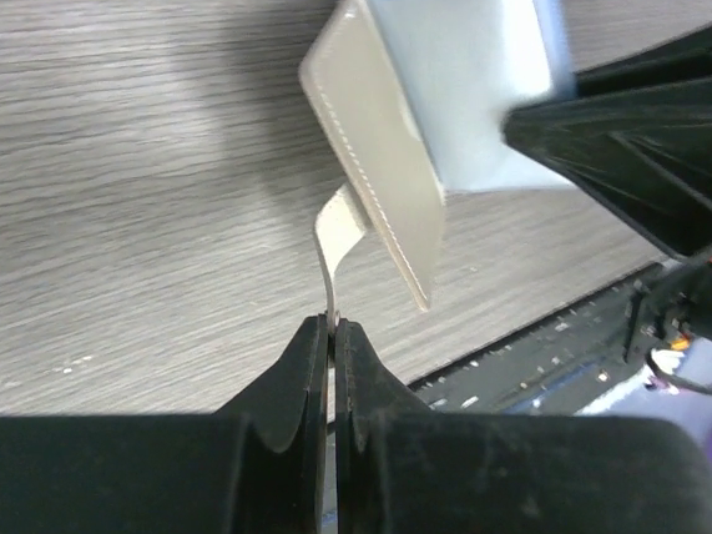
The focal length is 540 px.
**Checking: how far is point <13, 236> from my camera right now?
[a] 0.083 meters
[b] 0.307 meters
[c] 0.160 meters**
c

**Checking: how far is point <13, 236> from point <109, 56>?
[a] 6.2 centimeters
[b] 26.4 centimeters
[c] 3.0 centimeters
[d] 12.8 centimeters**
a

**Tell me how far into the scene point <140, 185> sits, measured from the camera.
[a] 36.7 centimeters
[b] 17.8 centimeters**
b

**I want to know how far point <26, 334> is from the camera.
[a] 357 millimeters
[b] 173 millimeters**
b

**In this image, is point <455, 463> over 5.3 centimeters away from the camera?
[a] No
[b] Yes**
a

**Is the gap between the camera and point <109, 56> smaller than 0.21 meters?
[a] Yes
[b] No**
a

